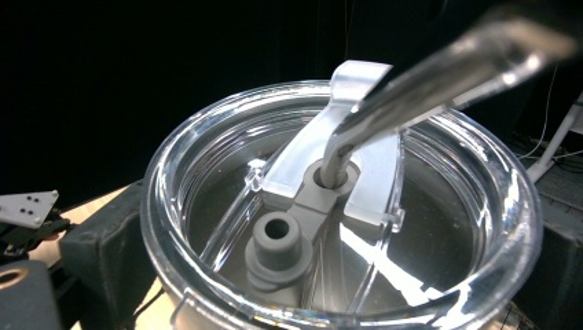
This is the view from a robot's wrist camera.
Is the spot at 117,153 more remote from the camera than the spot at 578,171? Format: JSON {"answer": false}
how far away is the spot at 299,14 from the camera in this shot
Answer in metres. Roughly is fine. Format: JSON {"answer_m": 1.5}
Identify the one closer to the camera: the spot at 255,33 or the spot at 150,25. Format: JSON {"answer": "spot at 150,25"}
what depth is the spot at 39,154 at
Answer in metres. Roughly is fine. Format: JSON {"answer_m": 1.0}
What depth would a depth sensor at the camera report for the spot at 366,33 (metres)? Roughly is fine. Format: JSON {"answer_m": 1.5}
